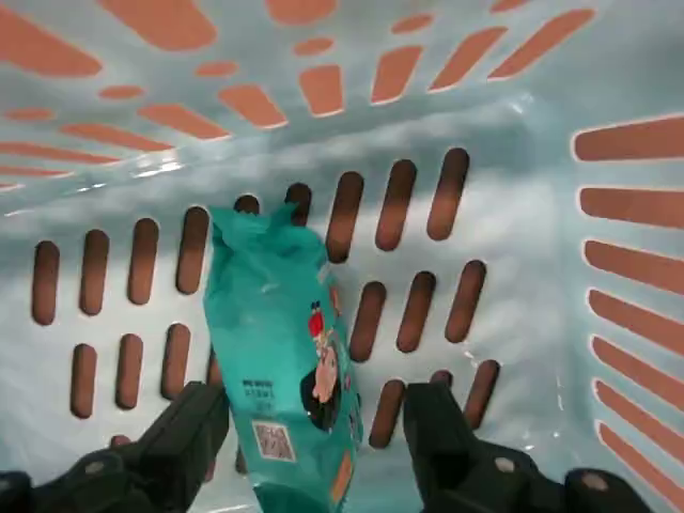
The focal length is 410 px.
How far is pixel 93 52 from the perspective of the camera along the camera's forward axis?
0.204 feet

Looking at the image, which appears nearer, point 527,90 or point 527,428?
point 527,90

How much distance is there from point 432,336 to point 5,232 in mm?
186

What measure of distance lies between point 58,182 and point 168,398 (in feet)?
0.34

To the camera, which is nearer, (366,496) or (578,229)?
(578,229)

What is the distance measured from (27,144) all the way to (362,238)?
4.49 inches

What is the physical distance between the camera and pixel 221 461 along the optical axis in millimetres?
197

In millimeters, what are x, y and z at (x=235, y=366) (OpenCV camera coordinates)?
(-37, 35, 139)

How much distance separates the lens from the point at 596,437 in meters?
0.17

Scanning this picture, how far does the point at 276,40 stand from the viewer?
2.83 inches

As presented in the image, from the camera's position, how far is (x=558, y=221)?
166 millimetres

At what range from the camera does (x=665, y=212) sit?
11.4 cm

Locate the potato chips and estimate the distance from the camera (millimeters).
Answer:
(284,354), 133 millimeters

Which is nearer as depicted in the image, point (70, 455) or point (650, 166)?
point (650, 166)

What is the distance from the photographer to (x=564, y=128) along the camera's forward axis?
5.74 inches

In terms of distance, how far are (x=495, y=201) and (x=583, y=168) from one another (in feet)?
0.11

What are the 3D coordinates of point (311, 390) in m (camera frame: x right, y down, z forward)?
(-0.011, 0.043, 0.137)

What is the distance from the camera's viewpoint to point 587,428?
0.18 metres
